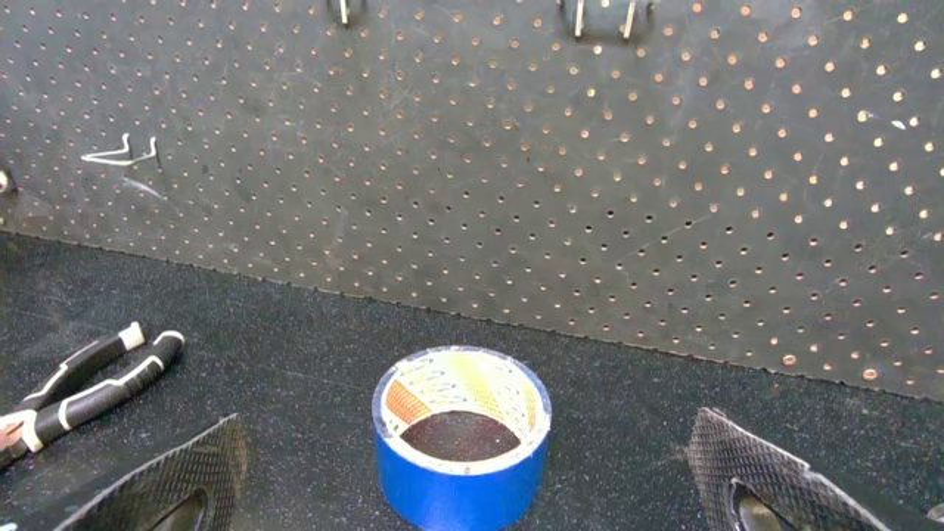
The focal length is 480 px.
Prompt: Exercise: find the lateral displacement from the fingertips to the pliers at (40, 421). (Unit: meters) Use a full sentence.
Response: Measured sideways from the fingers, the position of the pliers at (40, 421) is 0.246 meters to the left.

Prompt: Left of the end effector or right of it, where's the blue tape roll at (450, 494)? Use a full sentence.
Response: The blue tape roll at (450, 494) is positioned to the gripper's left.

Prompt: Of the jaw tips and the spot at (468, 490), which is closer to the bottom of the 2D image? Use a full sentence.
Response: The spot at (468, 490) is closer to the bottom edge than the jaw tips.

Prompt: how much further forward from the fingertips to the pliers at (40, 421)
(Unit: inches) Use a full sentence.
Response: The remaining forward travel before the fingers are even with the pliers at (40, 421) is 4.8 inches.

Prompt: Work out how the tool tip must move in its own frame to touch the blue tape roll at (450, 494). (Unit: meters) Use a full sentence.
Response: Using the gripper's own axes, the move from the fingertips to the blue tape roll at (450, 494) is 0.010 meters to the left, 0.122 meters down and 0.072 meters forward.

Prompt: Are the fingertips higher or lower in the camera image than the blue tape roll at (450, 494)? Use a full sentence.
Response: The fingertips are higher in the camera image.

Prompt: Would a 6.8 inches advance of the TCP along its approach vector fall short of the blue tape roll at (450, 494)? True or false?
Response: false

